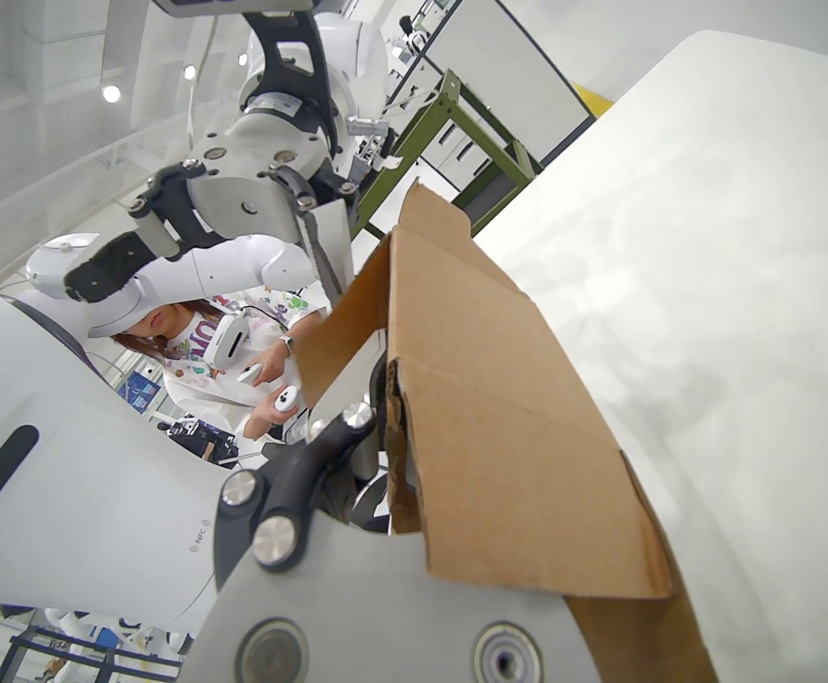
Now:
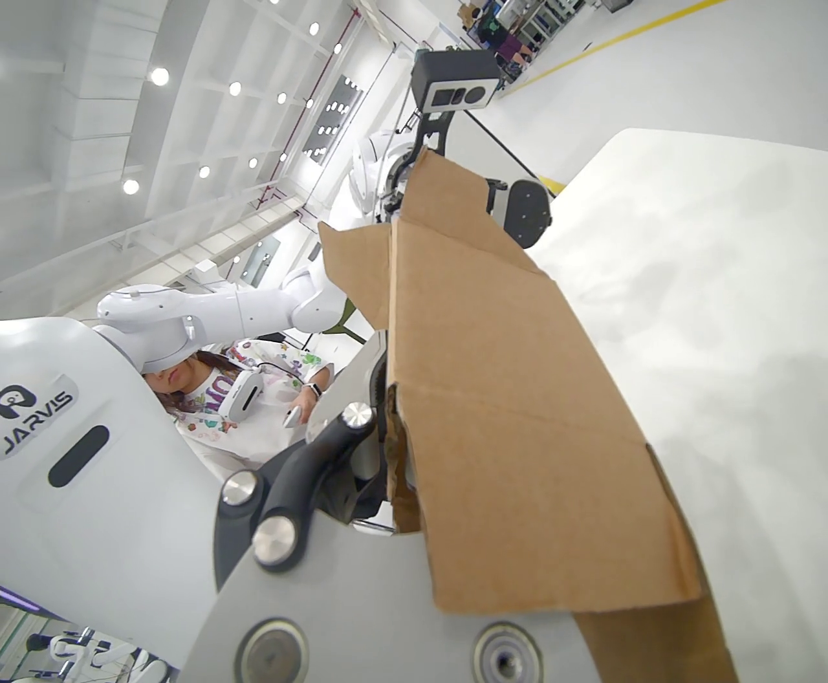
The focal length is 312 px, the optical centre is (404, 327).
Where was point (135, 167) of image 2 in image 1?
[114, 70]
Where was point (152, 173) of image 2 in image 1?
[133, 76]
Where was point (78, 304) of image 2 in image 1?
[74, 227]
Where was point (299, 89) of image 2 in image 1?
out of view
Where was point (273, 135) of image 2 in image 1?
hidden
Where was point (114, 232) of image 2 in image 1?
[100, 146]
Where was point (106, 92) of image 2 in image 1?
out of view
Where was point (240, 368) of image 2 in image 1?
[223, 313]
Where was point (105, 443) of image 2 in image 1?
[35, 443]
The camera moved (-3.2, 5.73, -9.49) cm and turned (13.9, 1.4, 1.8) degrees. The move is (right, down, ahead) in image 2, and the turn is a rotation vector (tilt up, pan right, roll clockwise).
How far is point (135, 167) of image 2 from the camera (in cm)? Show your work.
Same point in image 1: (114, 70)
Lens distortion: too large to triangulate
Depth ~ 416.0 cm
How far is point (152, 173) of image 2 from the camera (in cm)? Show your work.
Same point in image 1: (133, 76)
Lens distortion: too large to triangulate
Depth ~ 439.6 cm
